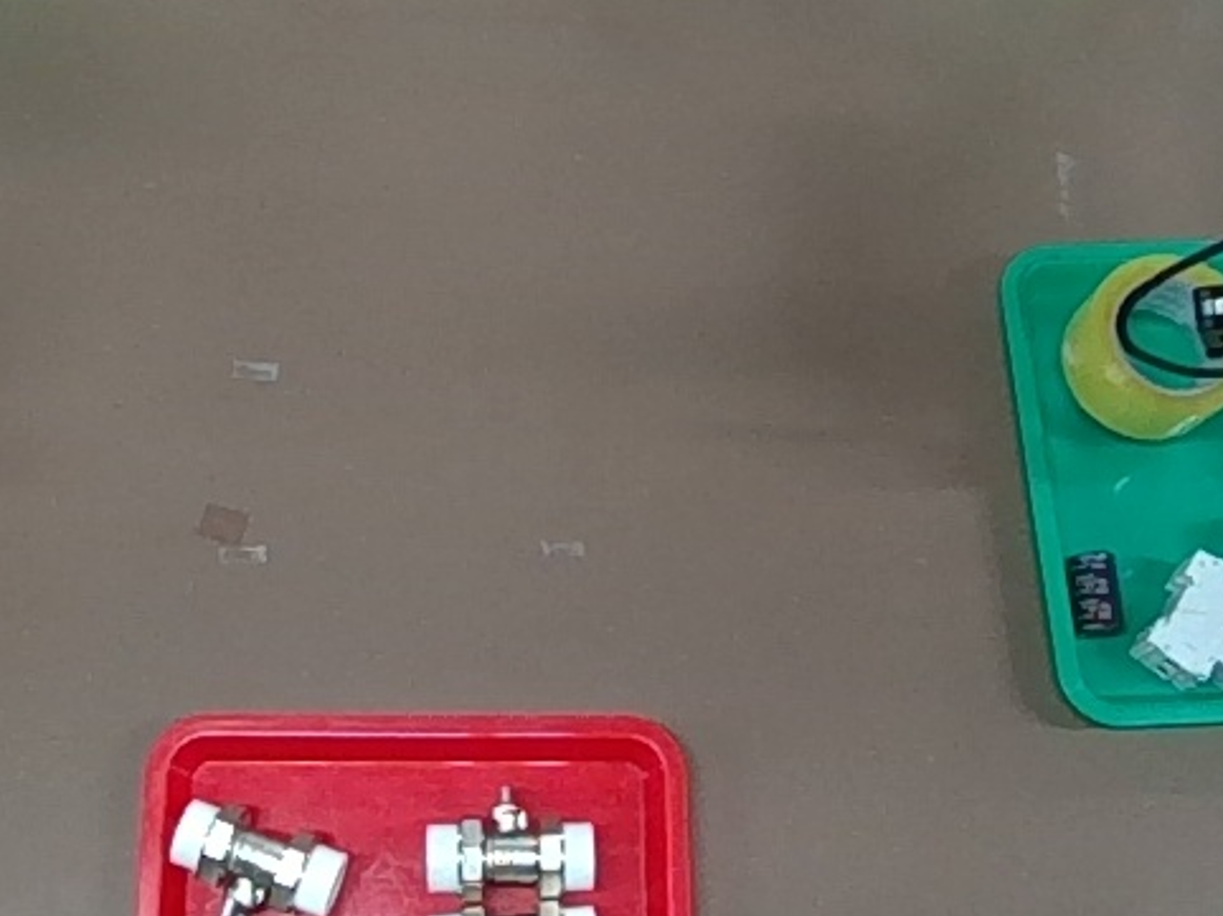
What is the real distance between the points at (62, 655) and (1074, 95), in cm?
82.3
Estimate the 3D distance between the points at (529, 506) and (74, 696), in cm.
32.3
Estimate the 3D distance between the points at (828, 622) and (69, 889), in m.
0.52
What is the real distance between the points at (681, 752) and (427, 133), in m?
0.48
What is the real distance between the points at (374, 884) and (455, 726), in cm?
11.0
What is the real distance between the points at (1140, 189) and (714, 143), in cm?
30.6
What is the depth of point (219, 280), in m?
1.17
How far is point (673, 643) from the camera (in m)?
1.09
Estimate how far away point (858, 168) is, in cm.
119.7
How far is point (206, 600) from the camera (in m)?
1.10
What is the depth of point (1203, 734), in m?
1.06
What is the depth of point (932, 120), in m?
1.21
